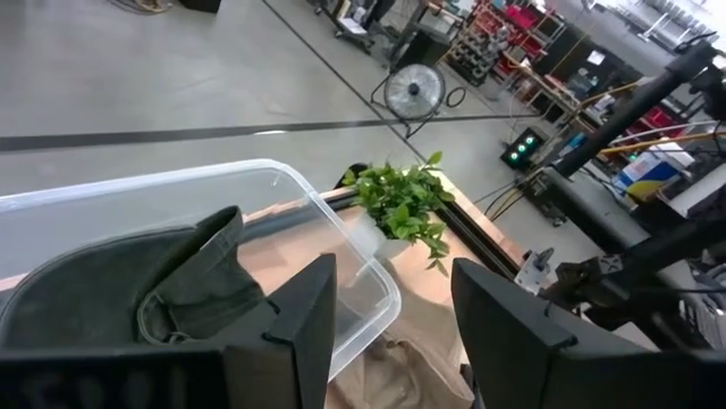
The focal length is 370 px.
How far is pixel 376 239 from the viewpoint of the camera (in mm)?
540

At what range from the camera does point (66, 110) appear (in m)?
1.609

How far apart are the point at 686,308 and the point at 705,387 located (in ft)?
3.514

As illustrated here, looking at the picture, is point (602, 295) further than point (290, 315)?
Yes

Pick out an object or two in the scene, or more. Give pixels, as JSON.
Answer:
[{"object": "bin", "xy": [339, 245]}]

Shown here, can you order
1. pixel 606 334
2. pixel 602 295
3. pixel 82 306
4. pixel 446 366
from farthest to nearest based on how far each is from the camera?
1. pixel 602 295
2. pixel 446 366
3. pixel 82 306
4. pixel 606 334

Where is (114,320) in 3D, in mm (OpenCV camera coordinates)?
(-188, 85, 271)

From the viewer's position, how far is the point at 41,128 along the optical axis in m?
1.478

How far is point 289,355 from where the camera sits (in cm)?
5.9

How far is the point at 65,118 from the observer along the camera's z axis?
5.167 feet

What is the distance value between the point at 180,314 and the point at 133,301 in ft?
0.217

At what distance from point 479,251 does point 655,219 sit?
21.91 inches

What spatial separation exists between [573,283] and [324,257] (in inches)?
26.96

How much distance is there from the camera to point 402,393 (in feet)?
1.394

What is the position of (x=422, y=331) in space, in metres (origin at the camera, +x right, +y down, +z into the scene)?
(0.077, 0.169, 0.499)

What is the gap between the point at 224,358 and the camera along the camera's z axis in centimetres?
3.6

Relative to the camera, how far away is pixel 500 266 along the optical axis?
2.540 feet

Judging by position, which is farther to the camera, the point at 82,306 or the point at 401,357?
the point at 401,357
